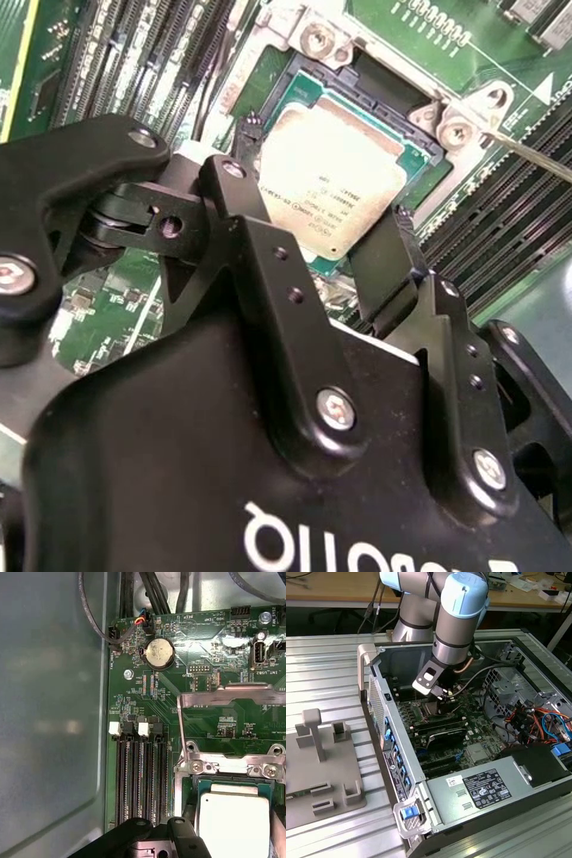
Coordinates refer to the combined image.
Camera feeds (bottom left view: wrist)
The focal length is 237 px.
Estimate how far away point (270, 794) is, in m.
0.149
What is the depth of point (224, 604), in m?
0.172
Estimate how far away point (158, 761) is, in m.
0.166
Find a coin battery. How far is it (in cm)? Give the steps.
Pixel: (160, 653)
Edge pixels: (147, 664), (170, 641)
Apparent size = sqrt((170 - 147)**2 + (664 - 641)**2) = 33 px
Physical size ~ 2.2 cm
Distance = focal length * physical size / apparent size = 237 * 2.2 / 33 = 15.8 cm
